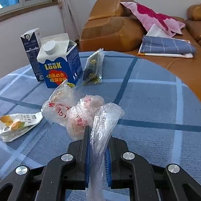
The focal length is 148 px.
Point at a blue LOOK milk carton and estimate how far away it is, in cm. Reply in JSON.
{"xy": [61, 64], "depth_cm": 29.7}
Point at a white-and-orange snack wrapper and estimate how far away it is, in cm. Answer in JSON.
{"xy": [17, 125], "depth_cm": 21.8}
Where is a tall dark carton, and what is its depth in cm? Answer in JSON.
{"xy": [32, 52], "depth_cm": 32.9}
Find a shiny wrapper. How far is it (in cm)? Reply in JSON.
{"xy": [94, 68], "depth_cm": 33.1}
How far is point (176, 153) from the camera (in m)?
0.14
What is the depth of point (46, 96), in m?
0.31
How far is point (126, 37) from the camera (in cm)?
100.4
